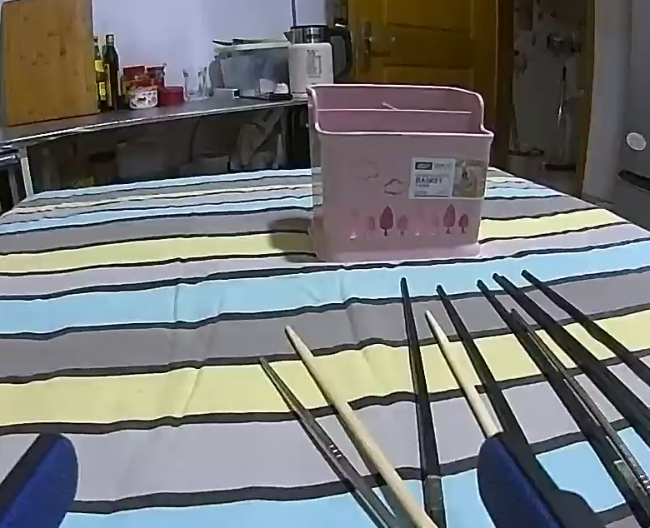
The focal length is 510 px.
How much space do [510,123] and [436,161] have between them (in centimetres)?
359.6

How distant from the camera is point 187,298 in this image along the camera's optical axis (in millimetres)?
357

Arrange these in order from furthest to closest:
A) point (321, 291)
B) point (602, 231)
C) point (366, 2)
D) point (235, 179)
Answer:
point (366, 2) → point (235, 179) → point (602, 231) → point (321, 291)

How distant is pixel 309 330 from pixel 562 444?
169 mm

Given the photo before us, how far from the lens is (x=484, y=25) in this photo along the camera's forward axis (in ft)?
6.68

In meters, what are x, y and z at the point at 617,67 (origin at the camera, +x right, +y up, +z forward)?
(1.804, 1.210, 2.606)

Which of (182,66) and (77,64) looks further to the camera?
(182,66)

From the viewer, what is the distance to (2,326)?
31.4cm

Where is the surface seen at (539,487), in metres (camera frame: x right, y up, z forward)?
(0.041, -0.040, 0.083)

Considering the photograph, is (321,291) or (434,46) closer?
(321,291)

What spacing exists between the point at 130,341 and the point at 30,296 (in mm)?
123

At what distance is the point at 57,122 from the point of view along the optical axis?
1.36 metres

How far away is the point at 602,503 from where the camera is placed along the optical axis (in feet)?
0.62

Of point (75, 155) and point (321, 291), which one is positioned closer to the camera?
point (321, 291)

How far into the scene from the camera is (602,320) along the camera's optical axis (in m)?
0.33

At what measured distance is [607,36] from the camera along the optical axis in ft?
8.51

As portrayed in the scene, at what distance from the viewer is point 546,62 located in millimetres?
3760

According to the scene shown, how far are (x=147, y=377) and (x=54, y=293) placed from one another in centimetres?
14.7

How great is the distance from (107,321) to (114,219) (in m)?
0.21

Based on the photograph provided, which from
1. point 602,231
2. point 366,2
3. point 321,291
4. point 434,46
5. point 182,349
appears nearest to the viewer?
point 182,349

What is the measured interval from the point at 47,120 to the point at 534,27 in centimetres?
365.5

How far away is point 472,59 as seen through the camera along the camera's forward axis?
2.05 metres

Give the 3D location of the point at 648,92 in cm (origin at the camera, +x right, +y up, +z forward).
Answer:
(85.3, 45.2, 109.3)
